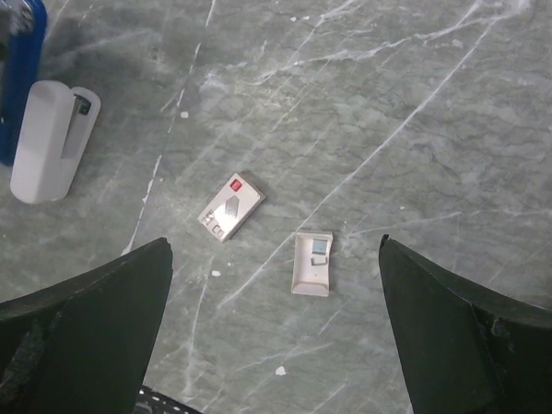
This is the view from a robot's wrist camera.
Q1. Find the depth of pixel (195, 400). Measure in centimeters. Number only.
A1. 34.7

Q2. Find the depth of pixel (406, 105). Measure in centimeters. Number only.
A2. 28.7

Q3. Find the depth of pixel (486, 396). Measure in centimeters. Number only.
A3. 6.9

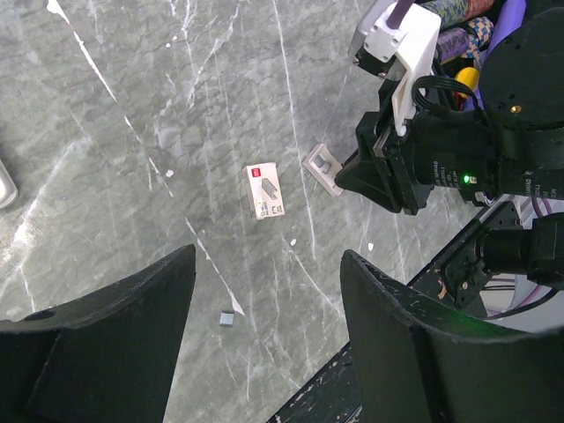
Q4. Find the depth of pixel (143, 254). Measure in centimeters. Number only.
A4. 29.7

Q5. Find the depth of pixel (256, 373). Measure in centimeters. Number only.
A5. 33.7

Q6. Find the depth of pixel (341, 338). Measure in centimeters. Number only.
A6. 38.6

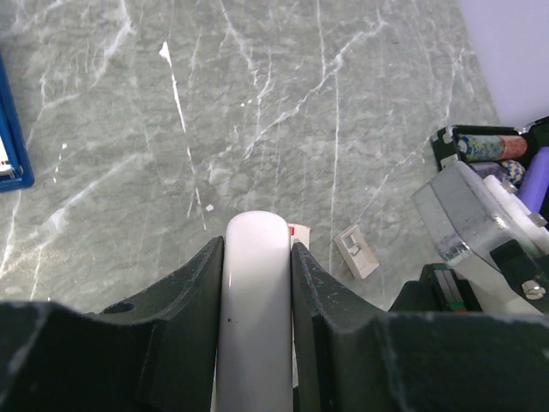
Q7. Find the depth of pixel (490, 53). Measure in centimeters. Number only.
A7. 65.1

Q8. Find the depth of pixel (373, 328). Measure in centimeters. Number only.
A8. 3.9

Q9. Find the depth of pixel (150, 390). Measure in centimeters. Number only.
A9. 6.3

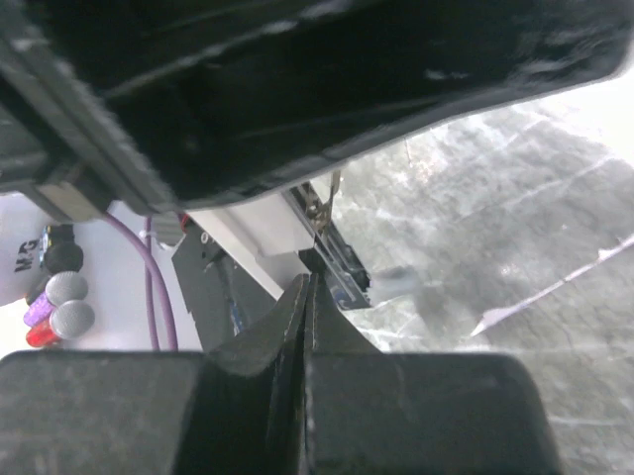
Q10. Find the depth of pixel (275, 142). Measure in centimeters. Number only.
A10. 7.0

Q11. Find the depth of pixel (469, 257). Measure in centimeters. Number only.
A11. 19.9

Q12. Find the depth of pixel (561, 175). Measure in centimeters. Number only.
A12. 17.4

